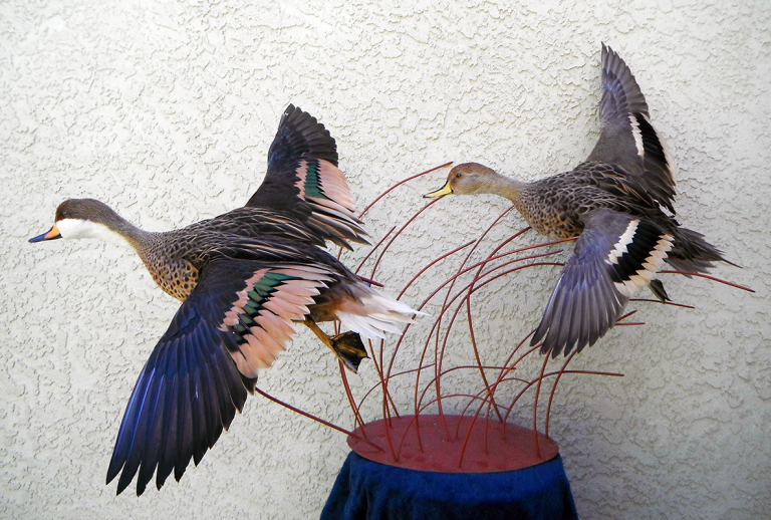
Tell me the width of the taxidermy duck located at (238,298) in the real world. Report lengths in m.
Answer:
0.460 m
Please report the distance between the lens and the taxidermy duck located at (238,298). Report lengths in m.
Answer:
0.801 m
